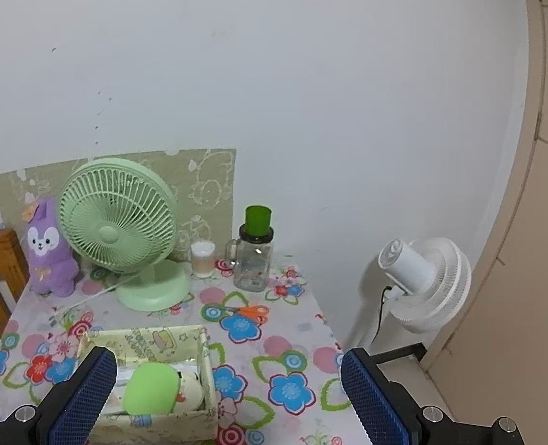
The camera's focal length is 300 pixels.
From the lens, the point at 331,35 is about 579mm away.
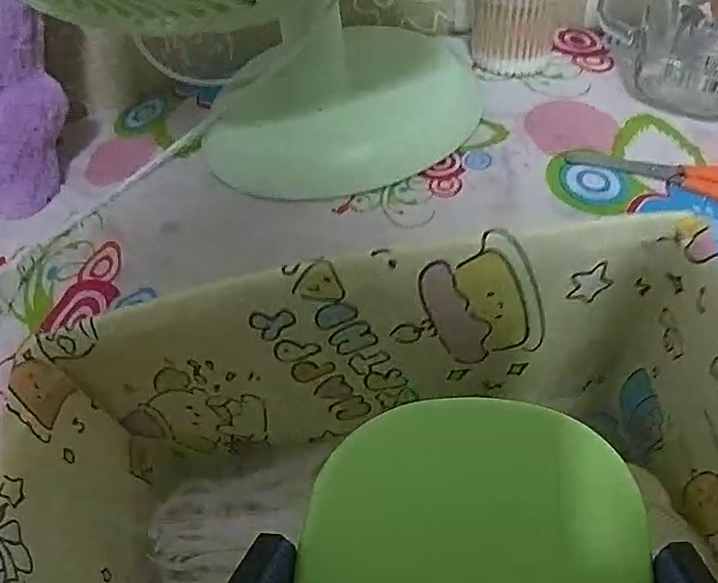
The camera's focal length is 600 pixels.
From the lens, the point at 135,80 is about 424mm away.
